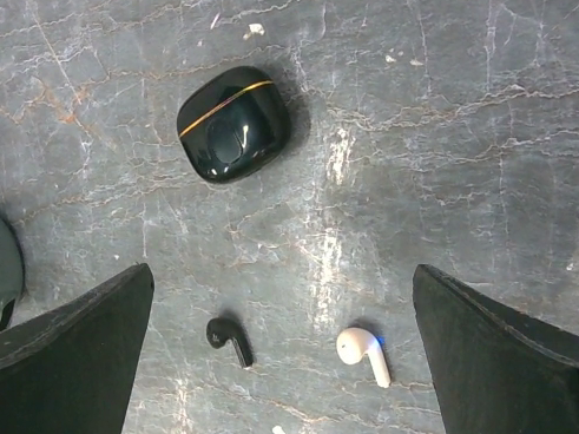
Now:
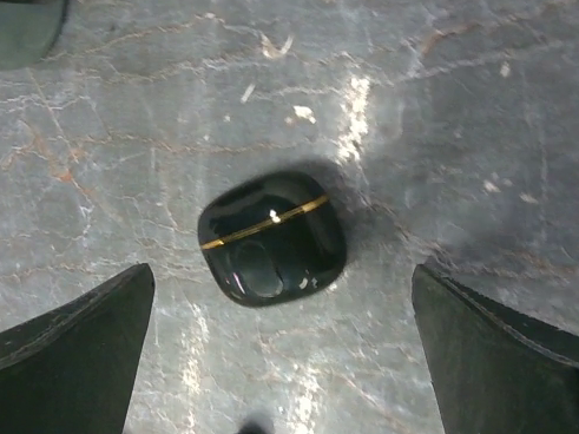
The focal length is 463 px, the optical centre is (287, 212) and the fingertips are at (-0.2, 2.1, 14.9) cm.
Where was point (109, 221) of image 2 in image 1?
[105, 149]
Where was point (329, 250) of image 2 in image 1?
[275, 121]
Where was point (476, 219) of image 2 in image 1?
[383, 87]
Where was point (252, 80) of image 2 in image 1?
[218, 10]
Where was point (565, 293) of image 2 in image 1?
[449, 131]
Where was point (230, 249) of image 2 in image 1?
[201, 129]
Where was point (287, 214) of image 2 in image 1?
[240, 92]
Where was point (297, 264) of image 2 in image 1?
[252, 131]
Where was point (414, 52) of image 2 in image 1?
out of view
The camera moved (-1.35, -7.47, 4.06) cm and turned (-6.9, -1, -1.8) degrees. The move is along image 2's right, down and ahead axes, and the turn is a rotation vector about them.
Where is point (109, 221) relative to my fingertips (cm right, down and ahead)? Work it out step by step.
Match in image 1: (105, 149)
Lens distortion: small
Without the rotation = (105, 149) rotated by (6.9, 1, 1.8) degrees = (113, 86)
Shift in y = 86 - 221 = -135 px
Pixels from centre = 86 - 212 = -126 px
Depth = (focal length · move down - pixels from centre · move ahead) / shift = (463 · (-7.47) - (-126) · 4.06) / (-135) = (-3458.61 - (-511.56)) / (-135) = -2947.05 / (-135) = 21.8 cm
Right of the camera = (x - centre x) · depth / focal length = (109 - 287) · 21.8 / 463 = -8.4 cm
Down from the camera = (y - centre y) · depth / focal length = (221 - 212) · 21.8 / 463 = 0.4 cm
From the fingertips = (right, down, depth) - fingertips = (-8.4, 0.4, 21.8) - (-0.2, 2.1, 14.9) = (-8.2, -1.7, 6.9) cm
Between the fingers? no
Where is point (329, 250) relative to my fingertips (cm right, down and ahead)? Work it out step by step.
Match in image 1: (275, 121)
Lens distortion: small
Without the rotation = (275, 121) rotated by (6.9, 1, 1.8) degrees = (287, 61)
Shift in y = 61 - 250 = -189 px
Pixels from centre = 61 - 212 = -151 px
Depth = (focal length · move down - pixels from centre · move ahead) / shift = (463 · (-7.47) - (-151) · 4.06) / (-189) = (-3458.61 - (-613.06)) / (-189) = -2845.55 / (-189) = 15.1 cm
Right of the camera = (x - centre x) · depth / focal length = (329 - 287) · 15.1 / 463 = 1.4 cm
Down from the camera = (y - centre y) · depth / focal length = (250 - 212) · 15.1 / 463 = 1.2 cm
From the fingertips = (right, down, depth) - fingertips = (1.4, 1.2, 15.1) - (-0.2, 2.1, 14.9) = (1.6, -0.9, 0.2) cm
Between the fingers? maybe
